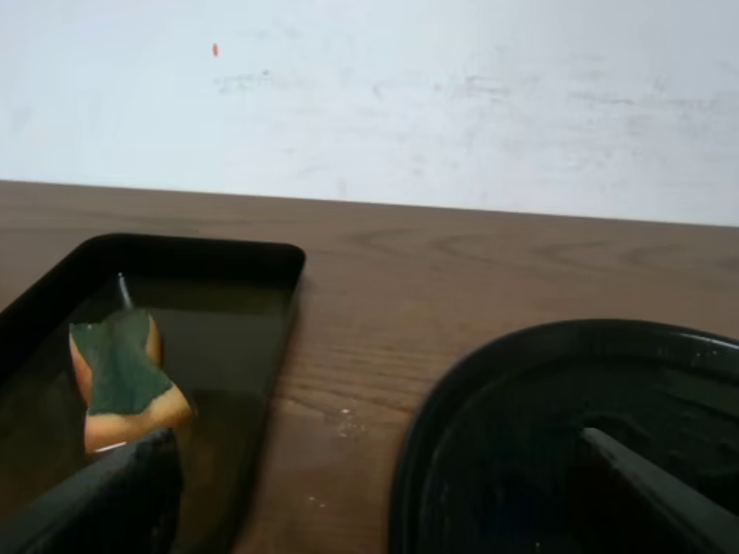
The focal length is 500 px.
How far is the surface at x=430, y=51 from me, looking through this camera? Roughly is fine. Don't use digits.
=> twenty inches
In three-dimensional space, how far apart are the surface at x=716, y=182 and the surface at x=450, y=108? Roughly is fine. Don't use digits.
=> thirteen inches
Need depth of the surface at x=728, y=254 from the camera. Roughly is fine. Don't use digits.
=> twenty-one inches
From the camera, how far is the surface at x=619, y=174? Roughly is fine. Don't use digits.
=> twenty-three inches
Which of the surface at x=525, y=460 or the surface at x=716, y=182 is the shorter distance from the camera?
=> the surface at x=525, y=460
